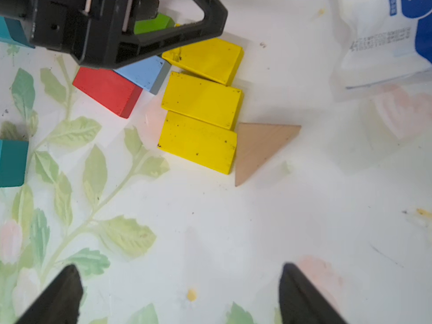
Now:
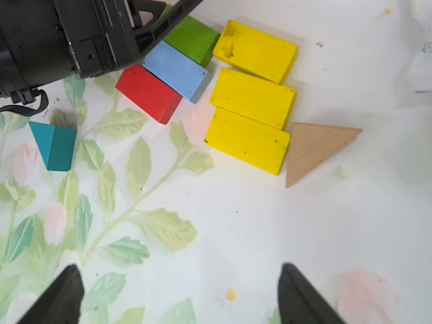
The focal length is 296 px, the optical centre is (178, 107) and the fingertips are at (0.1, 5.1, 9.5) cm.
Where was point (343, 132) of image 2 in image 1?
[284, 129]
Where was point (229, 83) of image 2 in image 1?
[179, 87]
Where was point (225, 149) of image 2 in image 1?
[178, 152]
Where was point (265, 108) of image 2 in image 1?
[214, 110]
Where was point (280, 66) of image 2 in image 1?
[227, 68]
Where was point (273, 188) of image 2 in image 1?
[226, 187]
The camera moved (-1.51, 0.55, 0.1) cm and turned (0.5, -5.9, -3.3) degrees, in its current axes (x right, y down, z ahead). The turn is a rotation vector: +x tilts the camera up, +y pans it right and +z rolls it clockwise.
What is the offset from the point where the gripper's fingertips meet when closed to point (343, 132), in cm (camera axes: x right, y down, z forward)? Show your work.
In image 1: (284, 129)
Lens distortion: small
With the camera's turn undone = (284, 129) rotated by (-0.5, 5.9, 3.3) degrees = (318, 140)
Parallax in x = 318 - 343 = -25 px
Pixels from centre = 318 - 178 = 140 px
Depth = (focal length * move right - pixels from centre * move ahead) / parallax = (296 * (-1.51) - 140 * 0.1) / (-25) = (-446.96 - 14) / (-25) = -460.96 / (-25) = 18.4 cm
Right of the camera: about 10.3 cm
Down from the camera: about 1.4 cm
Offset = (right, down, depth) - fingertips = (10.3, 1.4, 18.4) - (0.1, 5.1, 9.5) = (10.2, -3.7, 8.9) cm
If I closed now, would that point be between the fingertips? no
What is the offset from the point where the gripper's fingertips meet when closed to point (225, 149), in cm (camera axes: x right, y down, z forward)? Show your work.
In image 1: (178, 152)
Lens distortion: small
With the camera's turn undone = (178, 152) rotated by (-0.5, 5.9, 3.3) degrees = (206, 156)
Parallax in x = 206 - 225 = -19 px
Pixels from centre = 206 - 178 = 28 px
Depth = (focal length * move right - pixels from centre * move ahead) / parallax = (296 * (-1.51) - 28 * 0.1) / (-19) = (-446.96 - 2.8) / (-19) = -449.76 / (-19) = 23.7 cm
Right of the camera: about 3.7 cm
Down from the camera: about 3.1 cm
Offset = (right, down, depth) - fingertips = (3.7, 3.1, 23.7) - (0.1, 5.1, 9.5) = (3.6, -2.0, 14.2) cm
If I closed now, would that point be between the fingertips? no
